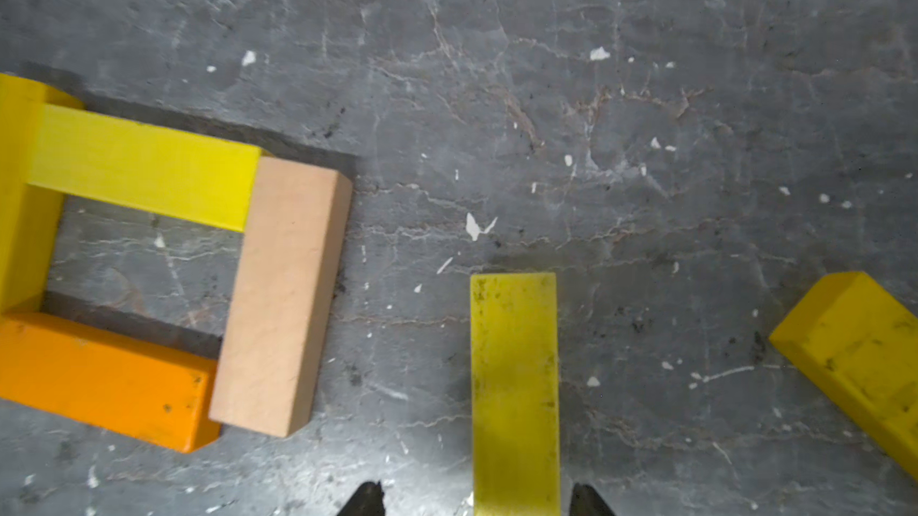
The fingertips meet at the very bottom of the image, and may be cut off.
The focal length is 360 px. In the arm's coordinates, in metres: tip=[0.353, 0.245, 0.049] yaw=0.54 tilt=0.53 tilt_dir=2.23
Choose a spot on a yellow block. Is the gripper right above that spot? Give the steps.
Yellow block: pixel (516, 445)
Going straight down, the gripper lands at: (489, 462)
Error right in the picture ≈ 0.009 m
Error up in the picture ≈ 0.006 m
Picture right, in the arm's axes = (cos(yaw), sin(yaw)) = (cos(0.54), sin(0.54)) = (0.858, 0.514)
Picture up, in the arm's axes = (-sin(yaw), cos(yaw)) = (-0.514, 0.858)
Move = error right · picture right + error up · picture up = 0.009 · (0.858, 0.514) + 0.006 · (-0.514, 0.858) = (0.005, 0.010) m
Goal = tip + move = (0.353, 0.245) + (0.005, 0.010) = (0.358, 0.255) m
Distance to move = √(0.005² + 0.010²) = 0.011 m
Lined up (within 0.02 m)? 0.011 < 0.02, so yes
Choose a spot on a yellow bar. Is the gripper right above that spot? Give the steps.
Yellow bar: pixel (158, 169)
Going straight down, the gripper lands at: (489, 462)
Error right in the picture ≈ -0.121 m
Error up in the picture ≈ 0.095 m
Picture right, in the arm's axes = (cos(yaw), sin(yaw)) = (cos(0.54), sin(0.54)) = (0.858, 0.514)
Picture up, in the arm's axes = (-sin(yaw), cos(yaw)) = (-0.514, 0.858)
Move = error right · picture right + error up · picture up = -0.121 · (0.858, 0.514) + 0.095 · (-0.514, 0.858) = (-0.153, 0.019) m
Goal = tip + move = (0.353, 0.245) + (-0.153, 0.019) = (0.200, 0.264) m
Distance to move = √((-0.153)² + 0.019²) = 0.154 m
Lined up (within 0.02 m)? 0.154 ≥ 0.02, so no
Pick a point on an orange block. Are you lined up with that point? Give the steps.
Orange block: pixel (132, 386)
Going straight down, the gripper lands at: (489, 462)
Error right in the picture ≈ -0.129 m
Error up in the picture ≈ 0.022 m
Picture right, in the arm's axes = (cos(yaw), sin(yaw)) = (cos(0.54), sin(0.54)) = (0.858, 0.514)
Picture up, in the arm's axes = (-sin(yaw), cos(yaw)) = (-0.514, 0.858)
Move = error right · picture right + error up · picture up = -0.129 · (0.858, 0.514) + 0.022 · (-0.514, 0.858) = (-0.122, -0.047) m
Goal = tip + move = (0.353, 0.245) + (-0.122, -0.047) = (0.231, 0.198) m
Distance to move = √((-0.122)² + (-0.047)²) = 0.131 m
Lined up (within 0.02 m)? 0.131 ≥ 0.02, so no
